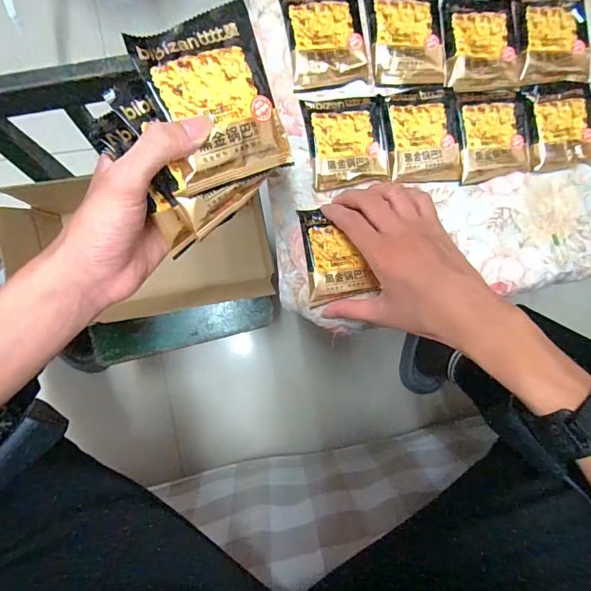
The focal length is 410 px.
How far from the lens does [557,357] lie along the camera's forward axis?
304mm

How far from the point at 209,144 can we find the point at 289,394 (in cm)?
69.0

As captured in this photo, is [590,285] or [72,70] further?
[590,285]

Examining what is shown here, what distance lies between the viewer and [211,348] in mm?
869

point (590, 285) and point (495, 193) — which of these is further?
point (590, 285)

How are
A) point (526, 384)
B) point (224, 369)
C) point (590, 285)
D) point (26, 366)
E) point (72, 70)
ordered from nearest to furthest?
point (26, 366) → point (526, 384) → point (72, 70) → point (224, 369) → point (590, 285)

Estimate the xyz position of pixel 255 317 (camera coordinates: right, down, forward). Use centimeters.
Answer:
(-5.9, 3.3, 62.3)

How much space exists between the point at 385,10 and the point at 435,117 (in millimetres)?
110

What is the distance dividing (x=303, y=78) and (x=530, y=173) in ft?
0.836

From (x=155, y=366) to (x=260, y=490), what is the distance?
0.340 meters

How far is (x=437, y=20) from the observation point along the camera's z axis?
412 millimetres

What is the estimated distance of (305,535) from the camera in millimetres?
520

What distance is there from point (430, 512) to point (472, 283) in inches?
11.02

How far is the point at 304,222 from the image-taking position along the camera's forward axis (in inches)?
15.38

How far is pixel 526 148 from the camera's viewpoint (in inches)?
16.63

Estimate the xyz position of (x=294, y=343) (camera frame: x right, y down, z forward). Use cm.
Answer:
(-0.2, 10.2, 87.8)

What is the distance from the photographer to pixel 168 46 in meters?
0.249

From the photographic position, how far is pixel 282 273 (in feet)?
1.376

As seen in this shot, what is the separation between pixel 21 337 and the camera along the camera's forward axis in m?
0.255

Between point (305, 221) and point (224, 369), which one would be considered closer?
point (305, 221)

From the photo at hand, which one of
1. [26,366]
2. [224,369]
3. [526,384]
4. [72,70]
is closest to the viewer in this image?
[26,366]

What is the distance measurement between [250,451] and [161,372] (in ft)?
0.807

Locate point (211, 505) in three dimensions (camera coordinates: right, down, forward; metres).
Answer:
(-0.129, 0.327, 0.642)
